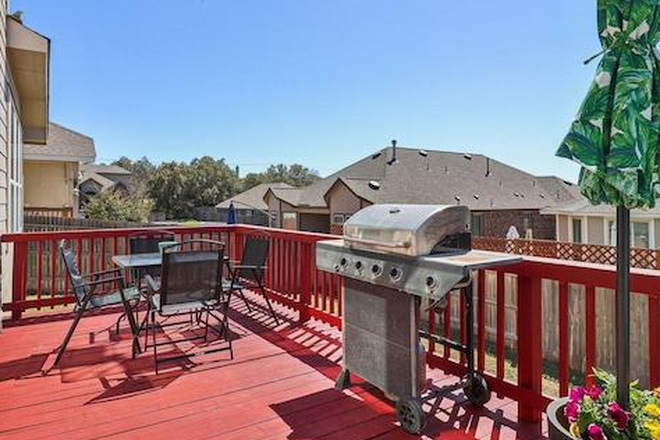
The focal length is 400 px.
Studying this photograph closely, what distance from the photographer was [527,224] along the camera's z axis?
76.2ft

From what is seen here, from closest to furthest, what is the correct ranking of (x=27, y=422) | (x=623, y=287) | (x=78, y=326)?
(x=623, y=287) → (x=27, y=422) → (x=78, y=326)

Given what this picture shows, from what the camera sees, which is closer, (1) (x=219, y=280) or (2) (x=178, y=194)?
(1) (x=219, y=280)

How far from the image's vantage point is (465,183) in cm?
2290

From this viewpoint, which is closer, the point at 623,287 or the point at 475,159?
the point at 623,287

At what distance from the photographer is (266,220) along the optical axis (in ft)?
103

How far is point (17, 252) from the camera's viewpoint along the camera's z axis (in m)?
4.46

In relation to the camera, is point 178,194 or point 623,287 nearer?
point 623,287

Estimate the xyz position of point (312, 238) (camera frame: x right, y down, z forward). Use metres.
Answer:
(-0.21, 0.20, 4.39)

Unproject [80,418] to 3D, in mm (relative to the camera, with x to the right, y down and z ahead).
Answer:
(-1634, 1291, 2540)

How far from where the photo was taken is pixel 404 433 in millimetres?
2504

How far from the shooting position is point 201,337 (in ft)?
13.3

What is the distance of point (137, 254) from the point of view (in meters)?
4.99

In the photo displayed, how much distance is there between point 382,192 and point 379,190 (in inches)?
9.2

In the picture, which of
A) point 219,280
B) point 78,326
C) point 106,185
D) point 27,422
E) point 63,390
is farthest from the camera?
point 106,185

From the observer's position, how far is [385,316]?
2603mm

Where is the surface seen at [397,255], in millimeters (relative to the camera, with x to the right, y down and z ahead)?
(396, 212, 2502)

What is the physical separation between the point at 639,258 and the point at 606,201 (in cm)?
1135

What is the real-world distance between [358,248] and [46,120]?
888 centimetres

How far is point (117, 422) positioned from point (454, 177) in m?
22.3

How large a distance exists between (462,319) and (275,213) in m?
24.9

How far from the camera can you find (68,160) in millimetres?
11442

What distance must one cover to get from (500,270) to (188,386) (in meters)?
2.40
